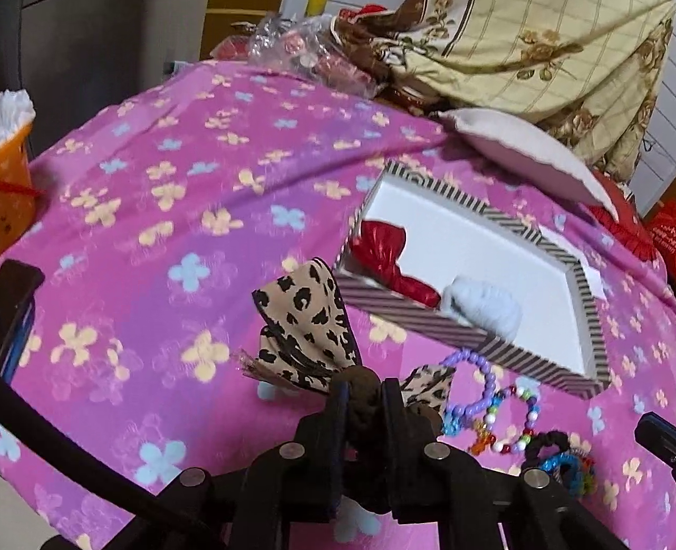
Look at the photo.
In this picture, how far from the camera is the spot at [342, 398]?
A: 38 mm B: 61 mm C: 154 mm D: 97 mm
Answer:
D: 97 mm
Taking depth into account, what's the distance between the spot at [479, 400] and the spot at [342, 398]?
A: 88 mm B: 212 mm C: 137 mm D: 329 mm
Answer:
B: 212 mm
Which of these is closer to the viewer: the spot at [217, 216] or the spot at [423, 197]?
A: the spot at [217, 216] B: the spot at [423, 197]
Answer:
A: the spot at [217, 216]
Is the spot at [306, 293] nearer than 300 mm to the camera or not?
A: No B: Yes
Answer:
B: Yes
How far is it from the spot at [217, 216] over to the spot at [320, 95]?
A: 301 mm B: 784 mm C: 1264 mm D: 486 mm
Answer:
D: 486 mm
